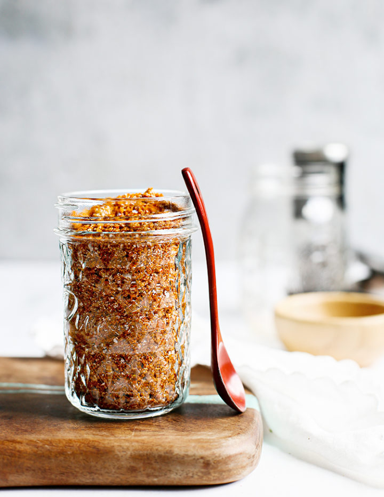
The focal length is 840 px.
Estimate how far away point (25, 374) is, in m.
0.541
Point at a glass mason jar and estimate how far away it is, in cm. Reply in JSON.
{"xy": [126, 301], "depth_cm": 45.1}
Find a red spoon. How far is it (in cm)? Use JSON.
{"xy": [217, 351], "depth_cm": 47.9}
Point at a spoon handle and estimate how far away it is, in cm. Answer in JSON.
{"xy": [207, 246], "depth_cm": 46.5}
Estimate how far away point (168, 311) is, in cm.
46.4
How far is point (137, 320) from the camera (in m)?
0.454
